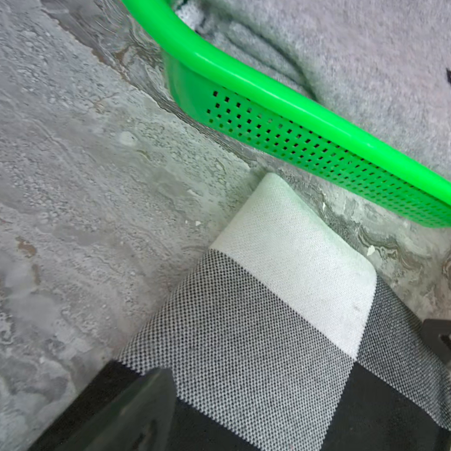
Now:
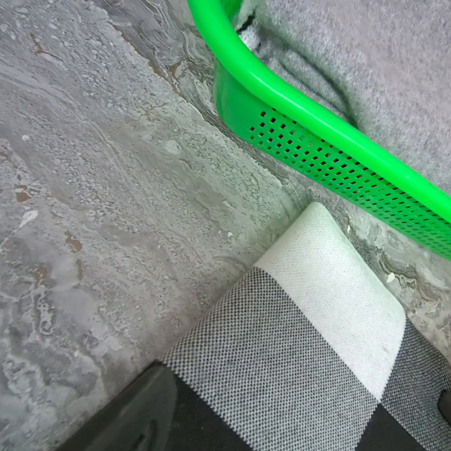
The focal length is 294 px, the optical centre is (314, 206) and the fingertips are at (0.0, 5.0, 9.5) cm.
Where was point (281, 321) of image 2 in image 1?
[243, 299]
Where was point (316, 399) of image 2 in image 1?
[290, 368]
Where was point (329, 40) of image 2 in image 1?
[271, 6]
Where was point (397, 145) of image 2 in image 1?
[359, 113]
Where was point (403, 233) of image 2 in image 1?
[380, 205]
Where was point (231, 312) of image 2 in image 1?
[187, 298]
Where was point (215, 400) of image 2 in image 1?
[181, 388]
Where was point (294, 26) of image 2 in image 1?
out of view
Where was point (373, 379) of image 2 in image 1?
[347, 340]
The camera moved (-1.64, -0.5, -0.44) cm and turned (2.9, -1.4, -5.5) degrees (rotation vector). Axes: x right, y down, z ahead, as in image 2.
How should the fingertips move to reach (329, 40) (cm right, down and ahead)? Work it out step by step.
Match in image 1: (271, 6)
Lens distortion: small
With the camera's turn undone = (271, 6) rotated by (-2.9, 1.4, 5.5) degrees = (298, 25)
Disparity in x = 298 − 329 = -31 px
Pixels from centre = 298 − 314 = -16 px
Depth = (focal length × move right − pixels from centre × move ahead) ÷ disparity = (294 × (-1.64) − (-16) × (-0.44)) ÷ (-31) = (-482.16 − 7.04) ÷ (-31) = -489.2 ÷ (-31) = 15.8 cm
Right of the camera ≈ 0.8 cm
Down from the camera ≈ -8.4 cm
From the fingertips = (right, down, depth) − fingertips = (0.8, -8.4, 15.8) − (0.0, 5.0, 9.5) = (0.8, -13.4, 6.3) cm
Between the fingers? no
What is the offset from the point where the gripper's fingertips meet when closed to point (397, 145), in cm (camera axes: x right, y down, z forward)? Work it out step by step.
Match in image 1: (359, 113)
Lens distortion: small
With the camera's turn undone = (359, 113) rotated by (-2.9, 1.4, 5.5) degrees = (374, 134)
Disparity in x = 374 − 397 = -23 px
Pixels from centre = 374 − 314 = 60 px
Depth = (focal length × move right − pixels from centre × move ahead) ÷ disparity = (294 × (-1.64) − 60 × (-0.44)) ÷ (-23) = (-482.16 − (-26.4)) ÷ (-23) = -455.76 ÷ (-23) = 19.8 cm
Right of the camera ≈ 5.6 cm
Down from the camera ≈ -3.9 cm
From the fingertips = (right, down, depth) − fingertips = (5.6, -3.9, 19.8) − (0.0, 5.0, 9.5) = (5.6, -8.9, 10.3) cm
Between the fingers? no
